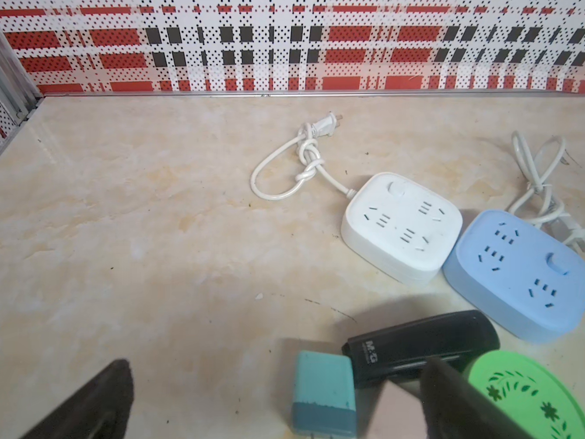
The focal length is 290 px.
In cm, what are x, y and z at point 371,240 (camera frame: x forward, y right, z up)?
(27.5, 7.1, -1.8)

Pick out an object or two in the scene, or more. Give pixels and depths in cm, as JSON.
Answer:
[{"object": "teal plug", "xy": [322, 395], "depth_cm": 20.2}, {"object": "pink plug", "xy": [394, 426], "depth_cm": 19.6}, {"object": "green round lid", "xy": [531, 403], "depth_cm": 18.9}]

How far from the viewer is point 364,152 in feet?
1.305

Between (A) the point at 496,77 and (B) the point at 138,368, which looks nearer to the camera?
(B) the point at 138,368

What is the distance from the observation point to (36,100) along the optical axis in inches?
17.90

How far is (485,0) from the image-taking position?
1.500ft

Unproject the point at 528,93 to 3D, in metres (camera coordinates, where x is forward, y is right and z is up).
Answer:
(0.541, 0.417, 0.211)

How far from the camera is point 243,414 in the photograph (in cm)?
21.4

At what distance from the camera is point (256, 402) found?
8.62 inches

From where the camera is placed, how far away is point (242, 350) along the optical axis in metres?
0.239

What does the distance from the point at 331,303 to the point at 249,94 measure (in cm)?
35.0

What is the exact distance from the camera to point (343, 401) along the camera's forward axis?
0.200 meters

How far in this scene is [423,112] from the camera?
463 mm

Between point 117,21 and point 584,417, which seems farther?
point 117,21

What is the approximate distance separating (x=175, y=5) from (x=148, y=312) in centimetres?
39.5

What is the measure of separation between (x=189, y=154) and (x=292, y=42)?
25.0cm

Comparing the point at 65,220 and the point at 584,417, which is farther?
the point at 65,220

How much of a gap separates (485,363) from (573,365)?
0.120 metres
